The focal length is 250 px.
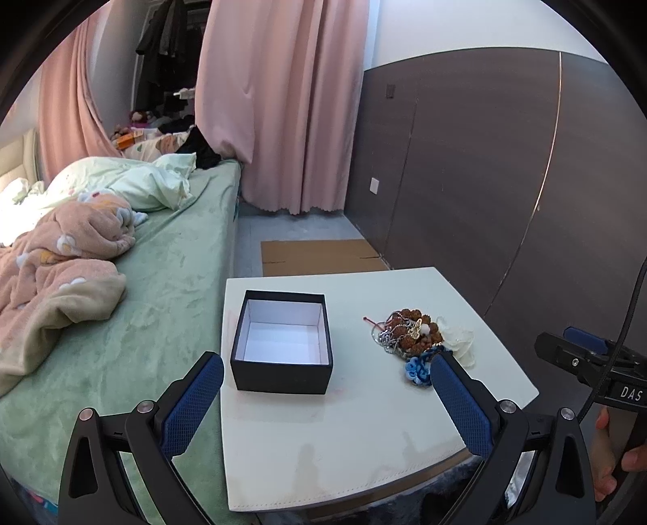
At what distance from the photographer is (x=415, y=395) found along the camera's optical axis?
264 mm

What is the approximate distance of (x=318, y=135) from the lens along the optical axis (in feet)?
4.57

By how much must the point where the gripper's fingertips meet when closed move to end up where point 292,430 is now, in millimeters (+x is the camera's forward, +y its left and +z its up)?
(88, 33, -116)

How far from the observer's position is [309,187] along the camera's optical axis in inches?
62.92

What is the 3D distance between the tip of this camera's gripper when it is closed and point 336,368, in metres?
0.18

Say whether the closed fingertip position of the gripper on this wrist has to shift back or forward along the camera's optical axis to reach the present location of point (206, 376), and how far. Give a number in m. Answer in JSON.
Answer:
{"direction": "back", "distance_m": 0.044}

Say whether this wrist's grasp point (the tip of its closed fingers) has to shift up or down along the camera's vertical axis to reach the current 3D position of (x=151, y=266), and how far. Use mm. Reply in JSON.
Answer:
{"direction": "up", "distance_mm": 63}

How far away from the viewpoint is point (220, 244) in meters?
0.53

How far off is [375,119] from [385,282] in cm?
128.3

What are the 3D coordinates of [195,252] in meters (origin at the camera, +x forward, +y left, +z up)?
(0.470, 0.274, 0.061)

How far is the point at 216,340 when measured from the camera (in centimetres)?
31.1

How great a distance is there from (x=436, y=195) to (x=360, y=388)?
0.89 metres

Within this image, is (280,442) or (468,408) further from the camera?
(280,442)

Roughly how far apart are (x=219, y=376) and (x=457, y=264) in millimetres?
917

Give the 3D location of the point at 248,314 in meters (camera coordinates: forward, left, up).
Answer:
(0.310, 0.099, -0.044)

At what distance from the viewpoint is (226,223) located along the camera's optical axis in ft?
2.11

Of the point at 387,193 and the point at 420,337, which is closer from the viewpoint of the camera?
the point at 420,337

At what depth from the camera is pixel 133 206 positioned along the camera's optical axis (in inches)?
21.96

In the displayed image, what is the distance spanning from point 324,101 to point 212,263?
137.2 cm

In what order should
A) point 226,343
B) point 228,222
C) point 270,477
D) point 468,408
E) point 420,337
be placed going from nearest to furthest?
point 468,408 → point 270,477 → point 226,343 → point 420,337 → point 228,222

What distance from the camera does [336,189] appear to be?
167.1 centimetres

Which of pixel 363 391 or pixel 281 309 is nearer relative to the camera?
pixel 363 391

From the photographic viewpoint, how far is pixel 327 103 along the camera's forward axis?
50.33 inches

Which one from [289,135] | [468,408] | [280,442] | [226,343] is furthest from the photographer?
[289,135]

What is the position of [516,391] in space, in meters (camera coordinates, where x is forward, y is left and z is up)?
(0.257, -0.279, -0.162)

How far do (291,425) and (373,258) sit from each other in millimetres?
1227

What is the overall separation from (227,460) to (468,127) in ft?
3.48
